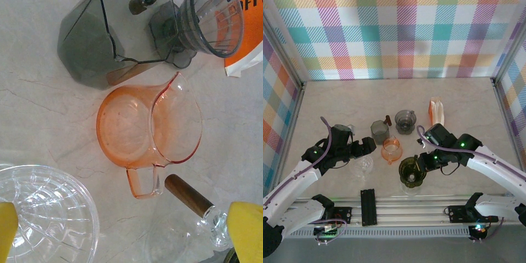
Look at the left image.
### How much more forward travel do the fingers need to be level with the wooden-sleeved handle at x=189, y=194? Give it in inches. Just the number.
4.8

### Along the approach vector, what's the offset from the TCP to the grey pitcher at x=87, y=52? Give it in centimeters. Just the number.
13.3

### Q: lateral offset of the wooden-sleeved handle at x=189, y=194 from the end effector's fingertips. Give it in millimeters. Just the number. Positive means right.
80

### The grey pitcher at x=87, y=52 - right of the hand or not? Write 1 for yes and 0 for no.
0

